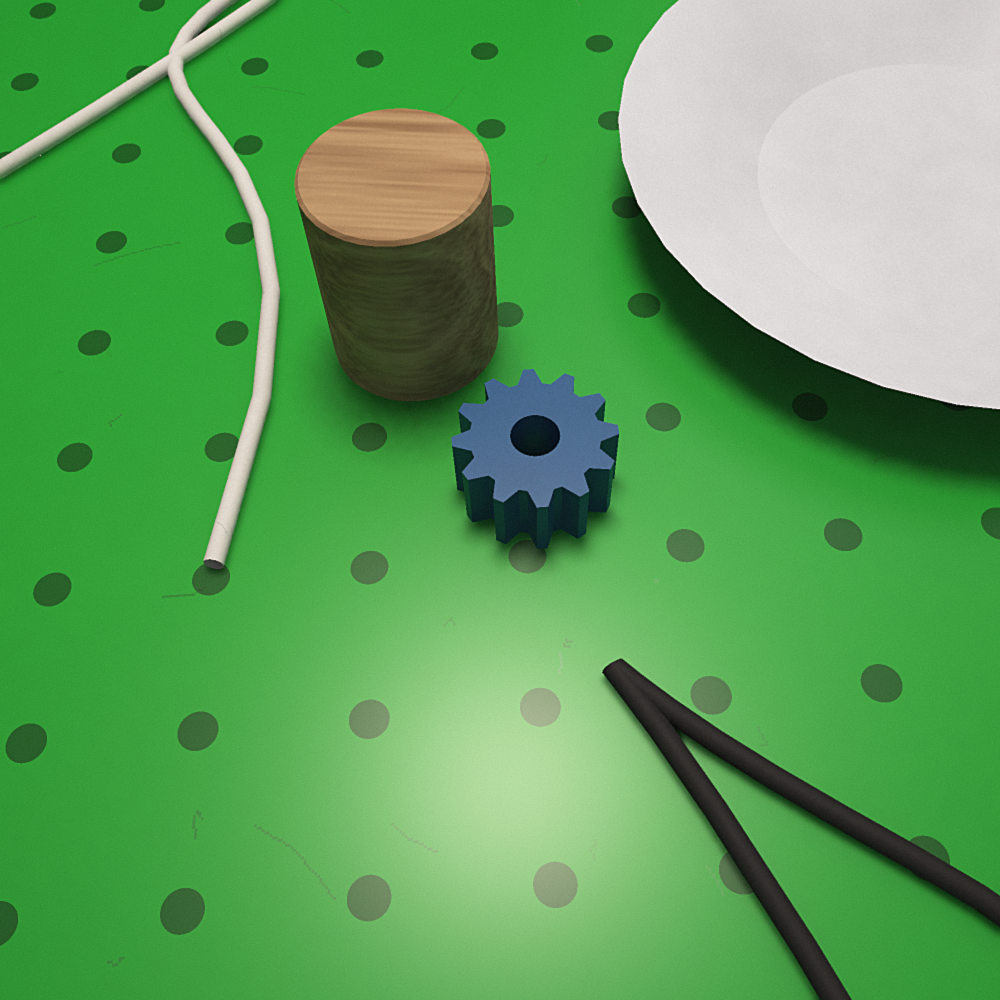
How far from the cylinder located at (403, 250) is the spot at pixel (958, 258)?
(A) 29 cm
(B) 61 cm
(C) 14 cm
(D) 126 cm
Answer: (C)
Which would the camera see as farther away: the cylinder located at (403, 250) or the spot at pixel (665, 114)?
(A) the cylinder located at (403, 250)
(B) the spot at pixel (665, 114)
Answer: (B)
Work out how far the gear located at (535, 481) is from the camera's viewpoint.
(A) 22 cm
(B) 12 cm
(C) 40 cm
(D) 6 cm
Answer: (A)
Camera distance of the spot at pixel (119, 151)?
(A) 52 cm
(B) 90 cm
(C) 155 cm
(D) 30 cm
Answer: (D)
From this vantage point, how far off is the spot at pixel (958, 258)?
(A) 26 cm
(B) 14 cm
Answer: (A)
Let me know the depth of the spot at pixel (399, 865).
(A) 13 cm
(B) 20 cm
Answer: (B)
